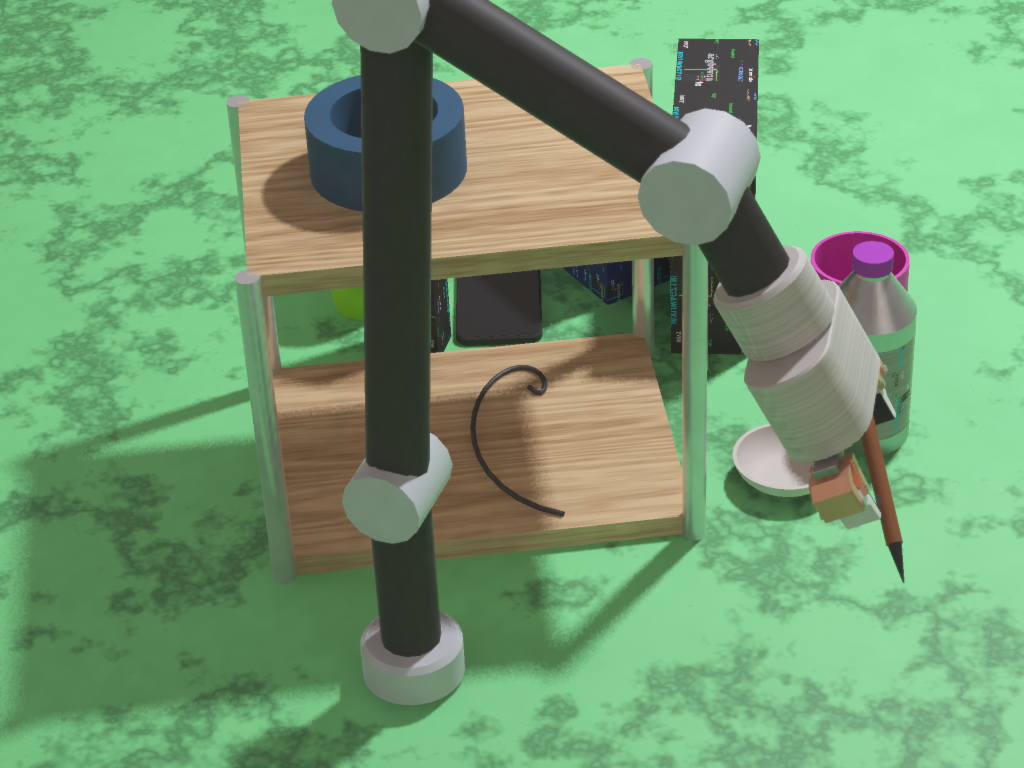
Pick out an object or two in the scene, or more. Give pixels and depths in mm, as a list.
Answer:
- pen [883, 495]: 1470 mm

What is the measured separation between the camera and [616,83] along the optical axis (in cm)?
137.6

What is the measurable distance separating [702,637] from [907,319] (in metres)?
0.292

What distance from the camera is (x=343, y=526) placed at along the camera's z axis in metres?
1.825

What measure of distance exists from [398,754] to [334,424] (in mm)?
349

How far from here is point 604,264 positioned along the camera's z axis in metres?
2.048

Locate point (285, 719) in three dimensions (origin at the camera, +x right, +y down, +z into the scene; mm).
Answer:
(-155, 229, 1690)

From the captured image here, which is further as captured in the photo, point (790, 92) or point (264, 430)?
point (790, 92)

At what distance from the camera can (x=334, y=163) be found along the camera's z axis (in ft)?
5.567

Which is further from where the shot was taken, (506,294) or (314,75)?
(314,75)

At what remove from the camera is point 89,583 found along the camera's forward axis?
1812mm

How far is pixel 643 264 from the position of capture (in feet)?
6.425

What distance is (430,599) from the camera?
1664 millimetres

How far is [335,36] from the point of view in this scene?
8.088ft

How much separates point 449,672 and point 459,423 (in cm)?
28.5

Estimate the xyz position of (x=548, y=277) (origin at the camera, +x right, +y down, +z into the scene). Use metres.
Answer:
(0.031, -0.091, 2.107)

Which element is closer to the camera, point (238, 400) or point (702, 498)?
point (702, 498)

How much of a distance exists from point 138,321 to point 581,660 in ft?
1.848
